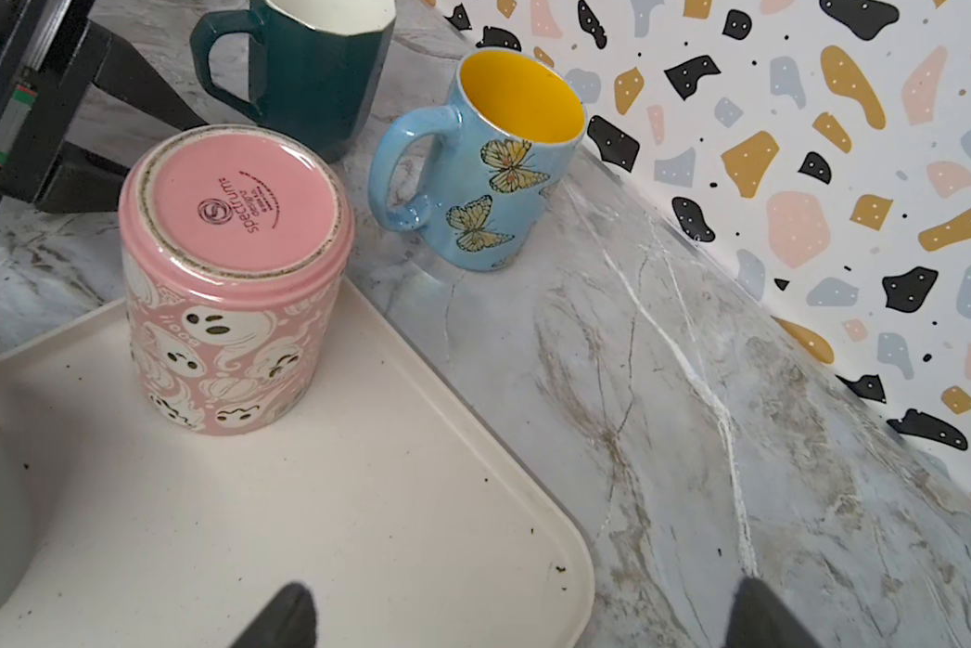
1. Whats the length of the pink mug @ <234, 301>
0.135 meters
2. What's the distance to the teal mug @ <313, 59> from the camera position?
0.357 meters
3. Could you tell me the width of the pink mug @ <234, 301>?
0.082 meters
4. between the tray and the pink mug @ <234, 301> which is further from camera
the tray
